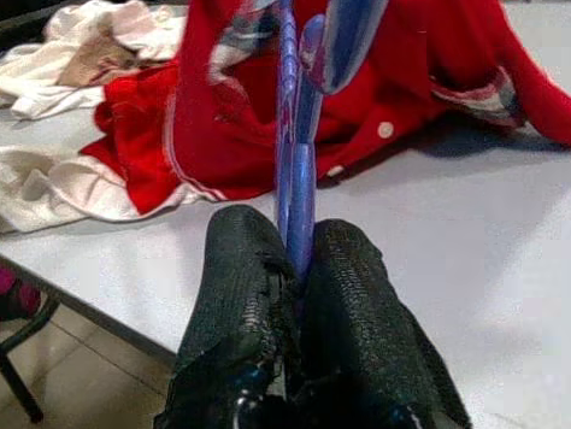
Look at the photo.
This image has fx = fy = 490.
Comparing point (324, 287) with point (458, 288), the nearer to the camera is point (324, 287).
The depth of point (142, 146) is 35 centimeters.
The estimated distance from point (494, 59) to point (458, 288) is 14 centimeters.
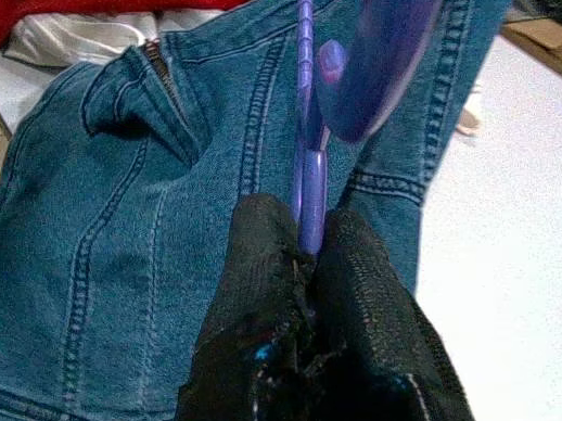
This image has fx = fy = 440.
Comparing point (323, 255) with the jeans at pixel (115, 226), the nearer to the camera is point (323, 255).
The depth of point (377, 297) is 6 centimeters.
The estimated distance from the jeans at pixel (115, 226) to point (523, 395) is 27 centimeters.
